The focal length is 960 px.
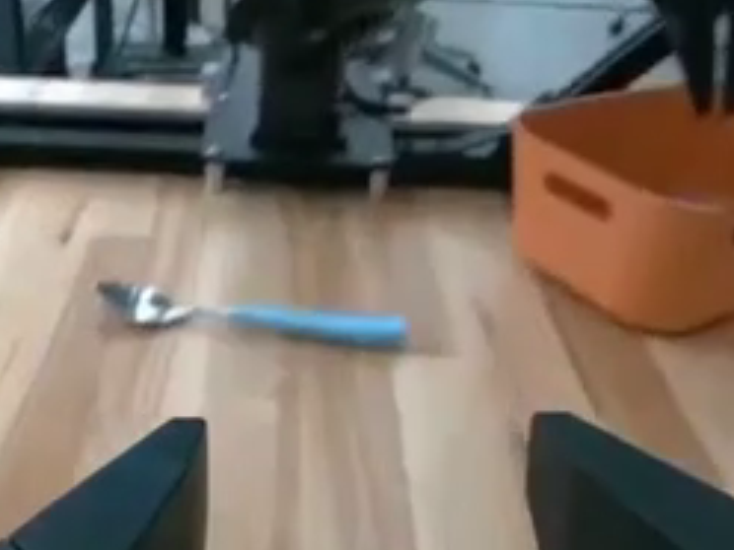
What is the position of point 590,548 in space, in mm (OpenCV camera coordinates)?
(21, 25, 90)

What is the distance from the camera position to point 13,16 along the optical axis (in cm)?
158.7

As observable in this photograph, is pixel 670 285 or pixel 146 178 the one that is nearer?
pixel 670 285

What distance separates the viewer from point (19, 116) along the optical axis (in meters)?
0.660

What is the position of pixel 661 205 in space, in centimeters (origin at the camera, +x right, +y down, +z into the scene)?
(13.5, -3.2, 45.4)

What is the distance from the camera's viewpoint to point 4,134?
631mm

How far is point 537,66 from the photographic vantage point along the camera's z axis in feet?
10.690

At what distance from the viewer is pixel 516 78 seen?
3158mm

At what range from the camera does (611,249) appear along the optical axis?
0.486m

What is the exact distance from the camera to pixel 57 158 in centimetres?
62.8

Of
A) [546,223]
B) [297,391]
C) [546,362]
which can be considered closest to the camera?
[297,391]

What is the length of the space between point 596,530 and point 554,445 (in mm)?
13

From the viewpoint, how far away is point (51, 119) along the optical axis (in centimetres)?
66.4

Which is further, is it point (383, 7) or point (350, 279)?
point (383, 7)

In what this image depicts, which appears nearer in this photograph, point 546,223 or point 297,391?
point 297,391

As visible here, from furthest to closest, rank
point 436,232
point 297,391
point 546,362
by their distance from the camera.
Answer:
point 436,232, point 546,362, point 297,391

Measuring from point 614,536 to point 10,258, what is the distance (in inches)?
19.11

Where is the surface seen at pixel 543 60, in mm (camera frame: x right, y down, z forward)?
(589, -726, 3323)

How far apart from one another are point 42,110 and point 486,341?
15.00 inches

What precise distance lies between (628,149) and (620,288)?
13.4cm

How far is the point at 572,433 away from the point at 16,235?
0.497 metres

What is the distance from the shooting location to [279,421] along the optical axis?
0.414 m

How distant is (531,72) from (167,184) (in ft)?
8.953
